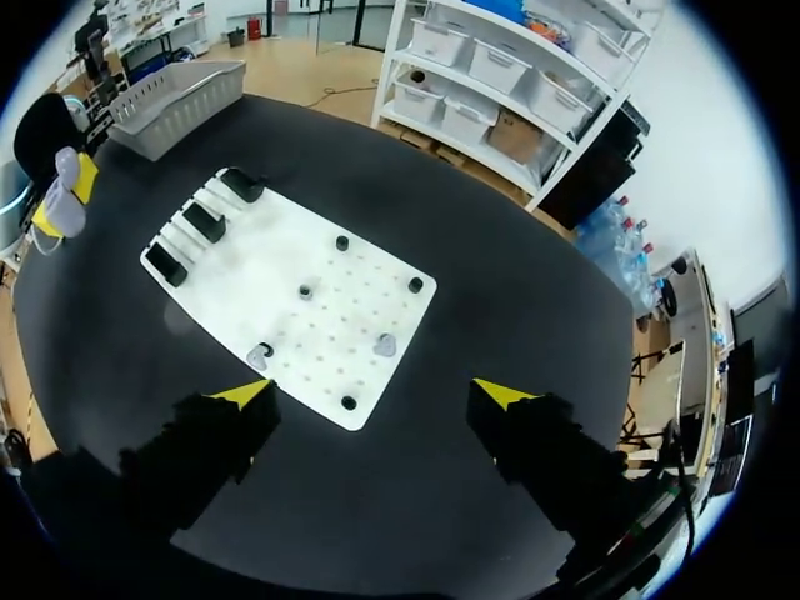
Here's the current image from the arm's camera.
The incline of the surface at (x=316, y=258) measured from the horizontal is 0°.
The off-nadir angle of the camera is 25°.
